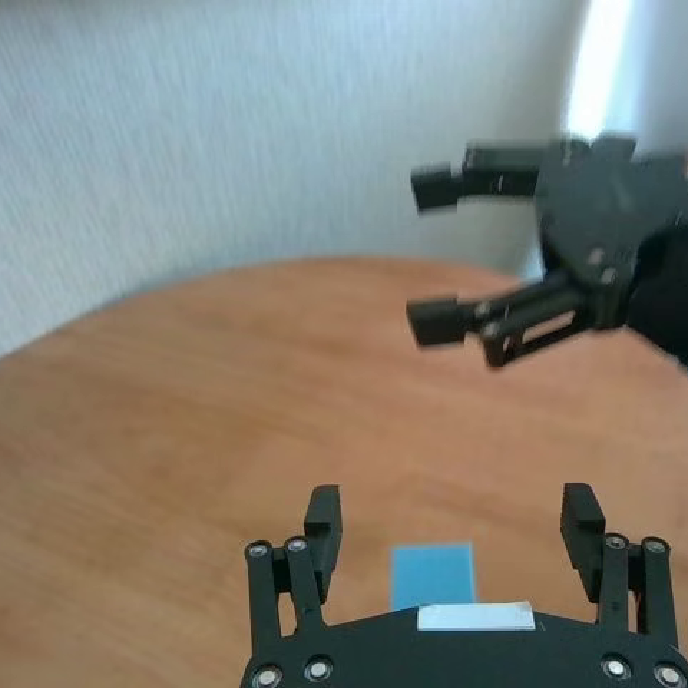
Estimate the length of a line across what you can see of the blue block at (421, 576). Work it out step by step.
Real span ~ 2.9 cm
Opposite edges: (391, 578), (473, 574)
Span in pixels = sqrt((473 - 391)**2 + (578 - 574)**2) = 82 px
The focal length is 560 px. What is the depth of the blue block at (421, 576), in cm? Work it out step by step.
Depth = focal length * real span / span in pixels = 560 * 2.9 / 82 = 19.8 cm
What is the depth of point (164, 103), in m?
0.474
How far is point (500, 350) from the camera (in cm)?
18.7
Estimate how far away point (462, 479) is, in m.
0.344
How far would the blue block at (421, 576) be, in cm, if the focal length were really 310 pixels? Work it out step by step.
Depth = focal length * real span / span in pixels = 310 * 2.9 / 82 = 11.0 cm
